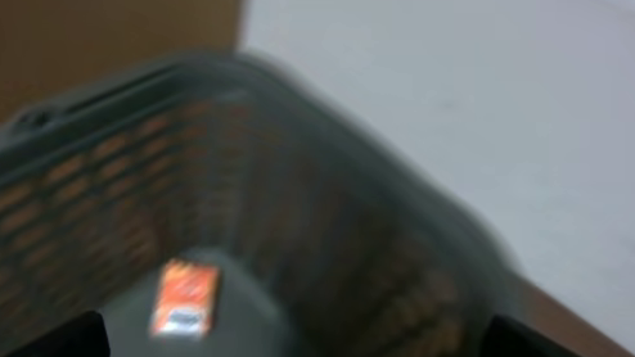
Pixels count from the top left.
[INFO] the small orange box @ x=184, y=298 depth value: 42.8 cm
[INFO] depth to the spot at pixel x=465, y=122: 54.8 cm
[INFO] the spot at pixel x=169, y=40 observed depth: 54.1 cm
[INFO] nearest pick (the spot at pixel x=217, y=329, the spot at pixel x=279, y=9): the spot at pixel x=217, y=329
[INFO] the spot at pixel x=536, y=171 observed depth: 52.4 cm
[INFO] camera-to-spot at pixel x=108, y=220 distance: 34.6 cm
